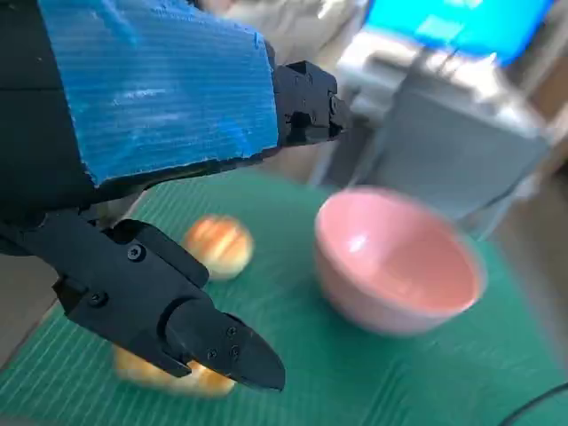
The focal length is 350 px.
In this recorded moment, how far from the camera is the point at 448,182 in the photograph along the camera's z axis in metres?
1.12

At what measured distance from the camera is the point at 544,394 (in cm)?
39.1

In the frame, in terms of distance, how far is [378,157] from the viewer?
3.869 feet

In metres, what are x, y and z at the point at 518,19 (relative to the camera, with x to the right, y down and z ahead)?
(0.751, -0.622, 1.098)

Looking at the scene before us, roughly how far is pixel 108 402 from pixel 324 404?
18.5 centimetres

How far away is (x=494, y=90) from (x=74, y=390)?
1.38 m

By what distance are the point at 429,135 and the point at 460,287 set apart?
788mm

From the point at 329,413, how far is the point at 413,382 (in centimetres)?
10.4

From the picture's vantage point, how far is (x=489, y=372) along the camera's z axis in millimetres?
395

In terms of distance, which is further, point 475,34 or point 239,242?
point 475,34

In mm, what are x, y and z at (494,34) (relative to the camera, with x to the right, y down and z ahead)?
(695, -594, 1128)

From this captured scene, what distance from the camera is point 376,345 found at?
385 mm

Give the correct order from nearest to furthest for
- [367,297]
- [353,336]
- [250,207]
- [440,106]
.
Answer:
[367,297] < [353,336] < [250,207] < [440,106]

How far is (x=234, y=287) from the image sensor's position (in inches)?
15.71

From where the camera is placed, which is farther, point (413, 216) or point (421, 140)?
point (421, 140)

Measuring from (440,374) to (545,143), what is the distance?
0.88 metres

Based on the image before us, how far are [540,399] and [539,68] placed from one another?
4296 mm

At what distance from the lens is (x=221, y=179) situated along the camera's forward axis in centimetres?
55.3

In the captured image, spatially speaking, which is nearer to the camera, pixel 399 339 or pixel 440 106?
pixel 399 339

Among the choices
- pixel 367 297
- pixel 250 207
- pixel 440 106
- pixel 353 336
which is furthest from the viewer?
pixel 440 106

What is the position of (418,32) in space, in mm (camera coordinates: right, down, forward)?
(450, -607, 1145)

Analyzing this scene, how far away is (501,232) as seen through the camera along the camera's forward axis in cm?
204.7

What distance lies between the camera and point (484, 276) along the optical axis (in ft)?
1.76
